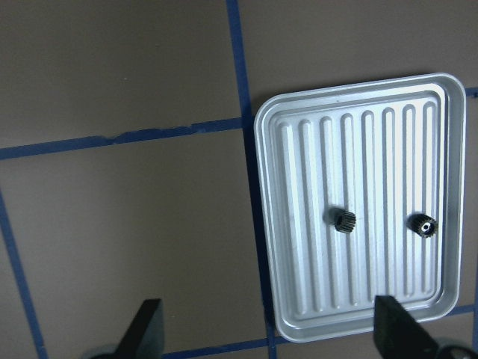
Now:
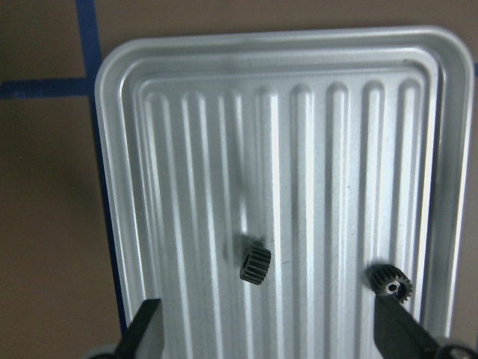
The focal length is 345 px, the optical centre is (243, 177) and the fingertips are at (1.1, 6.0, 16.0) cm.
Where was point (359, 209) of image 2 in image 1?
[403, 182]
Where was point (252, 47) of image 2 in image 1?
[339, 92]
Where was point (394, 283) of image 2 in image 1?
[427, 224]
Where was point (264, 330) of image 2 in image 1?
[347, 262]
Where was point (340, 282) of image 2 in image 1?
[393, 227]
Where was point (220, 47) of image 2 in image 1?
[322, 94]
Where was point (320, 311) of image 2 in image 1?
[381, 247]
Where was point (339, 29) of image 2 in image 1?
[389, 79]
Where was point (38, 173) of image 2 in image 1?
[213, 178]
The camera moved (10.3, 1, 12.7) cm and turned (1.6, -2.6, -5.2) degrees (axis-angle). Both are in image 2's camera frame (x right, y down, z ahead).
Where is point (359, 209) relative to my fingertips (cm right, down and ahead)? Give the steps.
Same point in image 1: (403, 182)
Lens distortion: small
Corrected for the turn = (403, 182) rotated by (-1.6, 2.6, 5.2) degrees = (421, 207)
Disparity in x = 421 - 359 = 62 px
Pixels from centre = 421 - 243 = 178 px
Depth = (focal length · move right - pixels from centre · move ahead) / disparity = (345 · 10.3 - 178 · 12.7) / 62 = (3553.5 - 2260.6) / 62 = 1292.9 / 62 = 20.9 cm
Right of the camera = (x - centre x) · depth / focal length = (359 - 243) · 20.9 / 345 = 7.0 cm
Down from the camera = (y - centre y) · depth / focal length = (209 - 177) · 20.9 / 345 = 1.9 cm
Offset = (right, down, depth) - fingertips = (7.0, 1.9, 20.9) - (1.1, 6.0, 16.0) = (5.9, -4.1, 4.9) cm
Between the fingers? no
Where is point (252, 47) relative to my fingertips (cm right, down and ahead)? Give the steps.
Same point in image 1: (339, 92)
Lens distortion: small
Corrected for the turn = (339, 92) rotated by (-1.6, 2.6, 5.2) degrees = (362, 111)
Disparity in x = 362 - 252 = 110 px
Pixels from centre = 362 - 243 = 119 px
Depth = (focal length · move right - pixels from centre · move ahead) / disparity = (345 · 10.3 - 119 · 12.7) / 110 = (3553.5 - 1511.3) / 110 = 2042.2 / 110 = 18.6 cm
Right of the camera = (x - centre x) · depth / focal length = (252 - 243) · 18.6 / 345 = 0.5 cm
Down from the camera = (y - centre y) · depth / focal length = (47 - 177) · 18.6 / 345 = -7.0 cm
Offset = (right, down, depth) - fingertips = (0.5, -7.0, 18.6) - (1.1, 6.0, 16.0) = (-0.6, -13.0, 2.6) cm
Between the fingers? no
